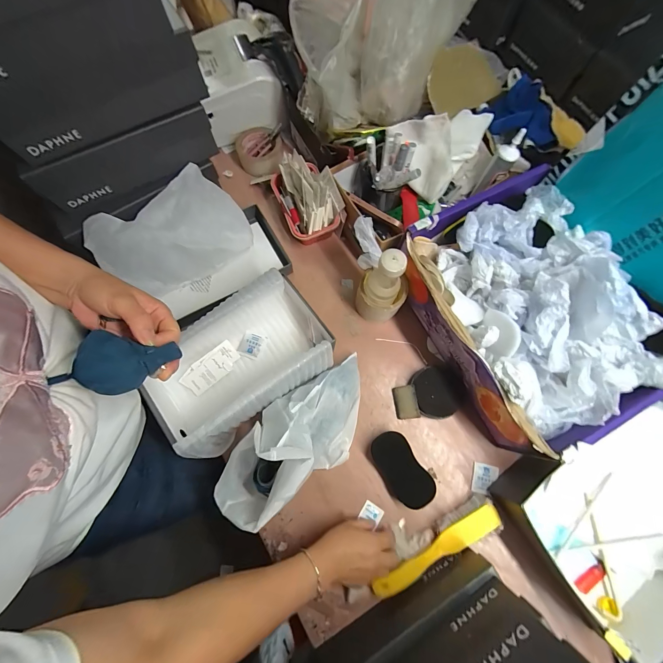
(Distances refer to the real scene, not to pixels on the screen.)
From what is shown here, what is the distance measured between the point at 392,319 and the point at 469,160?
350 mm

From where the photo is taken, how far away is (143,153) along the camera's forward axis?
19.84 inches

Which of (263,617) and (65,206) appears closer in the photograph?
(263,617)

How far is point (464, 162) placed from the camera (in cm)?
60.3

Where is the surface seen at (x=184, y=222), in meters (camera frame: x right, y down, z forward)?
(-0.264, -0.196, 0.541)

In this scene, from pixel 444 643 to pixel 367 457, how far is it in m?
0.240

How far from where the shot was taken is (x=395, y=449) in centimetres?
51.8

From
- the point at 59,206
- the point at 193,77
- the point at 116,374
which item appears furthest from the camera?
the point at 59,206

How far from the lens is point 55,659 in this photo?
0.196m

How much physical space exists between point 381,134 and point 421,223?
0.237m

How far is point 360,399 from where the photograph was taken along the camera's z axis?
564mm

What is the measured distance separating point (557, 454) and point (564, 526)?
0.200m

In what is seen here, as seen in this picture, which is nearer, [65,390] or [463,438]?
[65,390]

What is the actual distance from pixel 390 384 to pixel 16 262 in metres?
0.534

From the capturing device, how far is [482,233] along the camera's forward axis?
0.495 metres

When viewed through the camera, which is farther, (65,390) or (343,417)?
(343,417)

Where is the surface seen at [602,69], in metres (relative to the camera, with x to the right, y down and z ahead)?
(0.546, -0.528, 0.609)

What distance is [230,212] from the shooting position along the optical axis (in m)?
0.585

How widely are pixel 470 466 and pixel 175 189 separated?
0.731 meters

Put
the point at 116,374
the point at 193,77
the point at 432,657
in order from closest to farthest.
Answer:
the point at 116,374 → the point at 432,657 → the point at 193,77

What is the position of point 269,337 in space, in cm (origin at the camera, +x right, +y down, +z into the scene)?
(-12.0, 1.2, 58.1)

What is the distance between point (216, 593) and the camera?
0.320 metres

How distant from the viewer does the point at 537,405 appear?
449 millimetres
